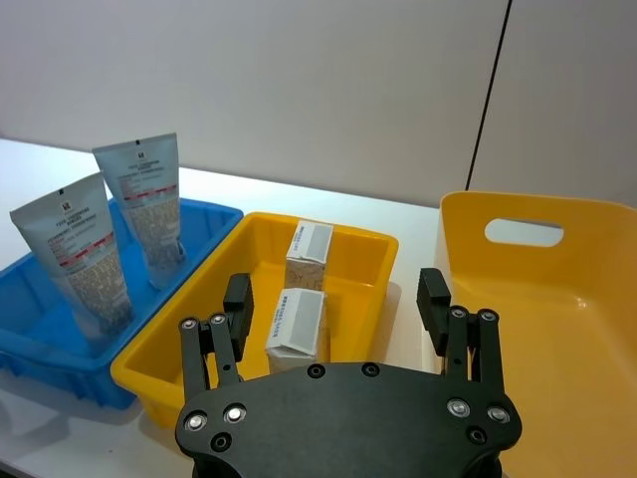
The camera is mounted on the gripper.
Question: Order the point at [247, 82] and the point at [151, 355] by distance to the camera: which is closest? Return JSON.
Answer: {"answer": "point at [151, 355]"}

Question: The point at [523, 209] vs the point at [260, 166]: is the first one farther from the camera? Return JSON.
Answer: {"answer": false}

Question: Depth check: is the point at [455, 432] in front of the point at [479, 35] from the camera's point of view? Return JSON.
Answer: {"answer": true}

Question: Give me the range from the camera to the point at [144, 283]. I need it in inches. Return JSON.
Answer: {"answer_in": 17.7}

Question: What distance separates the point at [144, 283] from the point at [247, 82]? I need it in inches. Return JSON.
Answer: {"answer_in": 12.6}

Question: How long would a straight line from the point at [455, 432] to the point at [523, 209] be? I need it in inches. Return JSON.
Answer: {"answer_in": 14.2}

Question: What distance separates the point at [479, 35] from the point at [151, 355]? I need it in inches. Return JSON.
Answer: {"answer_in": 18.9}

